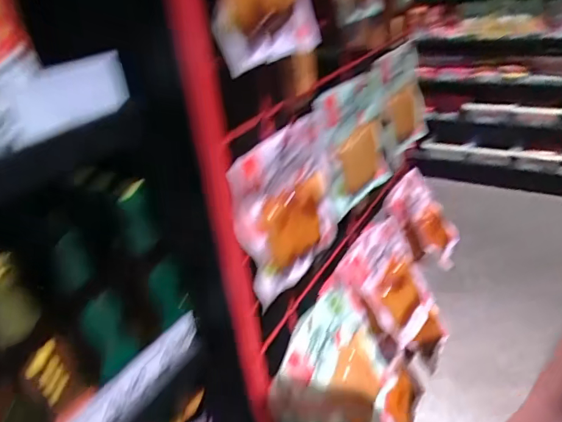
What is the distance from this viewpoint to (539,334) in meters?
1.711

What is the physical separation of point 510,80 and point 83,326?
251.5 cm

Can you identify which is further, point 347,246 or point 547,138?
point 547,138

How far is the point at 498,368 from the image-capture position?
1.604 meters

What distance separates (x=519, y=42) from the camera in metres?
2.313

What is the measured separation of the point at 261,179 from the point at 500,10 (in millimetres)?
2335

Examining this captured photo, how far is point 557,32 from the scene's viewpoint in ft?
7.389

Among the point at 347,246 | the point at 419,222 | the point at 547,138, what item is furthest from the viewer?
the point at 547,138

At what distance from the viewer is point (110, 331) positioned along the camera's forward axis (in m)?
0.432

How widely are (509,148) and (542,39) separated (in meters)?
0.612

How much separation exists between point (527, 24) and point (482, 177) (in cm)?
83.5

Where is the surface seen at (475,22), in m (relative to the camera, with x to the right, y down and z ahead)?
(0.958, -0.925, 2.214)

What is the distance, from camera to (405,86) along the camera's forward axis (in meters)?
0.671

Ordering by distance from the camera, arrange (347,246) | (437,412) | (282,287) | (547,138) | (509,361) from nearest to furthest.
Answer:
(282,287) < (347,246) < (437,412) < (509,361) < (547,138)

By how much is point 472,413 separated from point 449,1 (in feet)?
5.835

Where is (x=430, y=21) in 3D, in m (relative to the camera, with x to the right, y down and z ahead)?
(0.719, -0.912, 2.161)

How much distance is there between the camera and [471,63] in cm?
233.6

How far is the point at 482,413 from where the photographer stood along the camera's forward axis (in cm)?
145.8

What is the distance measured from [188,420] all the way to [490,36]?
235.5cm

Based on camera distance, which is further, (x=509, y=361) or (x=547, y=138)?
(x=547, y=138)

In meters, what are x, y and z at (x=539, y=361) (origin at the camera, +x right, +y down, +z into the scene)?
(0.945, 0.551, 1.644)

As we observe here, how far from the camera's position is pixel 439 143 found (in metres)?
2.636

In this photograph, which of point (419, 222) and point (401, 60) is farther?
point (419, 222)
